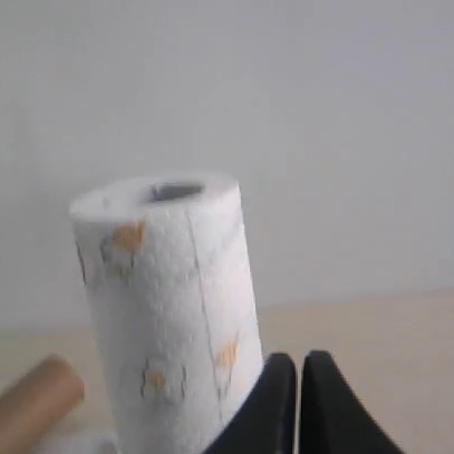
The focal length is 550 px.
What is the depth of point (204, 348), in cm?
25.8
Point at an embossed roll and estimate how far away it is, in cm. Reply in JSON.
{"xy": [162, 248], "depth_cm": 23.9}
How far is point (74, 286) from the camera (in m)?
0.71
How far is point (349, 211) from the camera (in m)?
0.68
